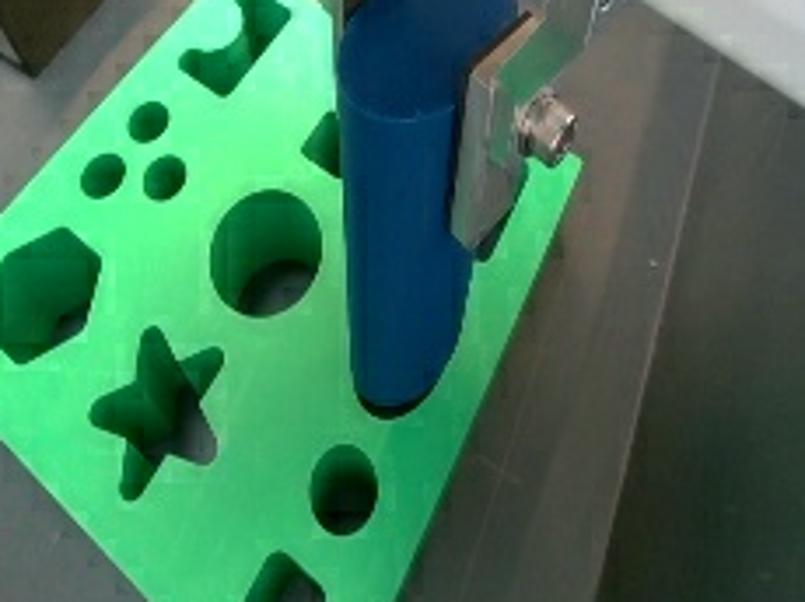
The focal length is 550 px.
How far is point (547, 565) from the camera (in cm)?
24.9
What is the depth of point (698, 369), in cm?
25.0
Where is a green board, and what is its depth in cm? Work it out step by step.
Location: (124, 330)
Endpoints: (22, 194), (455, 460)
Size in pixels = sqrt((455 - 22)^2 + (460 - 194)^2) = 508 px
Real size: about 22.9 cm
Distance = focal length * real size / size in pixels = 550 * 22.9 / 508 = 24.8 cm
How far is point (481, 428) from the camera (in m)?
0.274
